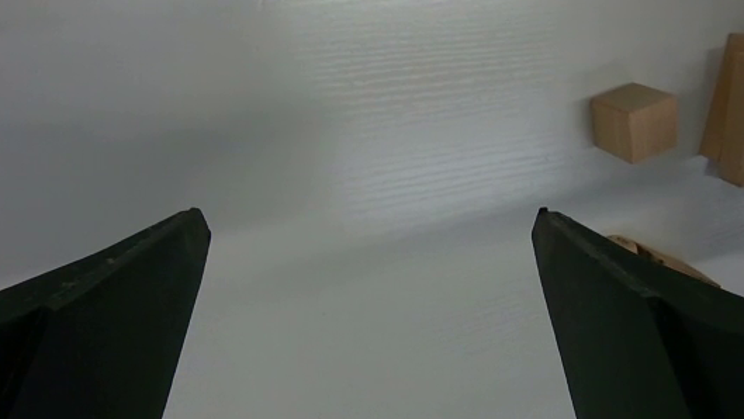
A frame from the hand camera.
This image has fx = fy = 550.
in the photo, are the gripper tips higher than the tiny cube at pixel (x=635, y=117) no
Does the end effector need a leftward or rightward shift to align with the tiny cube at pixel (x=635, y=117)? right
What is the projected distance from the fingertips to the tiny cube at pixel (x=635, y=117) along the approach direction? about 10.8cm
